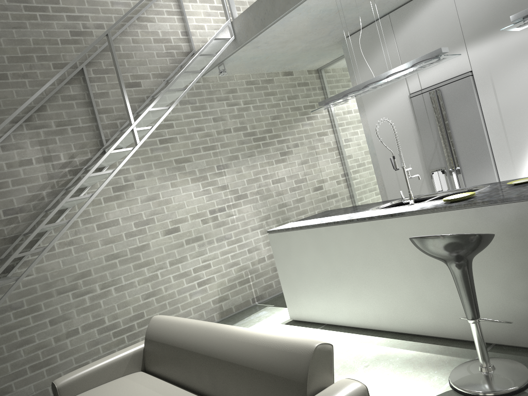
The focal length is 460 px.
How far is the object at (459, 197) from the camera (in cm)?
322.4
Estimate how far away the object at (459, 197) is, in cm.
322.4
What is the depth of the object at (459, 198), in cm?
322.4
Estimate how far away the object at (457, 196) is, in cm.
322.4
